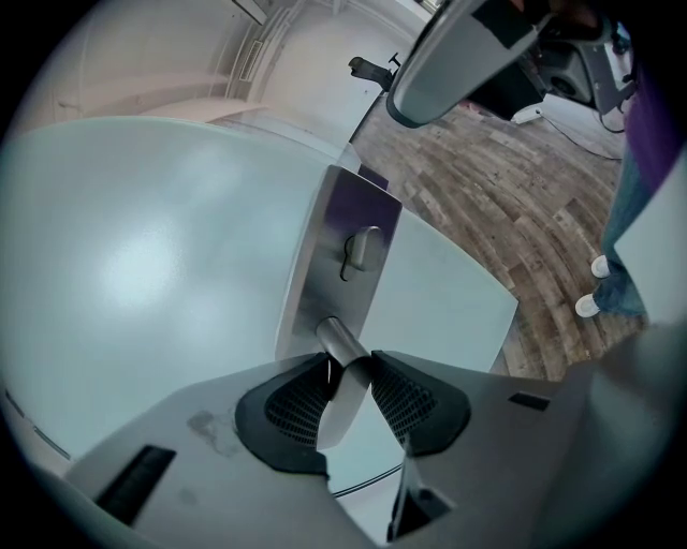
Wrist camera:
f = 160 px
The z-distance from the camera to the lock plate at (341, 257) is 0.119 m.
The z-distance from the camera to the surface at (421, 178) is 1.364 m.
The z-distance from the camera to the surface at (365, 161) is 2.618 m.
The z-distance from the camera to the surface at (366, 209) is 0.119 m.
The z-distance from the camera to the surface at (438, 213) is 1.128 m.
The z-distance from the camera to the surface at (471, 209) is 0.892 m.
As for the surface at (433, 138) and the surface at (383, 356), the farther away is the surface at (433, 138).
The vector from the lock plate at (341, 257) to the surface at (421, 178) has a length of 1.709 m.
